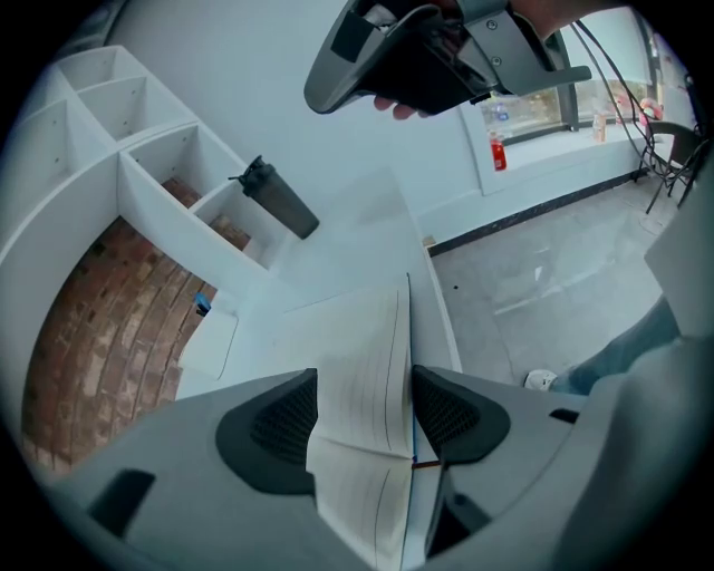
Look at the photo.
viewer distance to pixel x=286, y=253 (cm) ... 42.9
pixel x=375, y=240 range from camera (cm) ... 24.4
pixel x=441, y=162 observed depth (cm) ... 63.2
pixel x=415, y=374 depth (from camera) (cm) ... 8.8
nearer the camera, pixel x=224, y=250 or pixel x=501, y=241 ... pixel x=224, y=250
pixel x=509, y=297 range from camera (cm) ... 72.4
measured distance pixel x=375, y=240 to pixel x=415, y=374 (cm) ... 19.6
